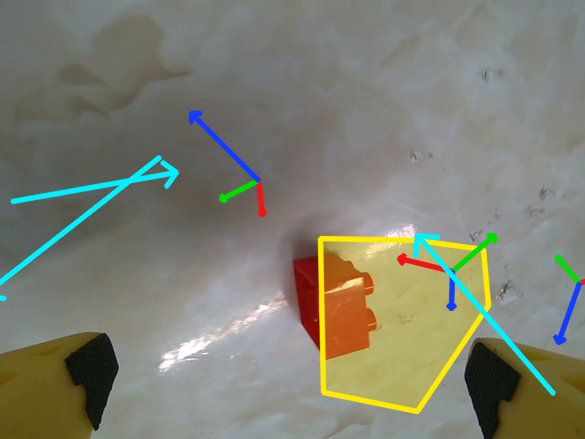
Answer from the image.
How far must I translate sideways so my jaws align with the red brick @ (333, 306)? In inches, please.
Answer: right by 0.7 inches
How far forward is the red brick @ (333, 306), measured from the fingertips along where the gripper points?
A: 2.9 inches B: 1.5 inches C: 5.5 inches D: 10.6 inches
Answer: B
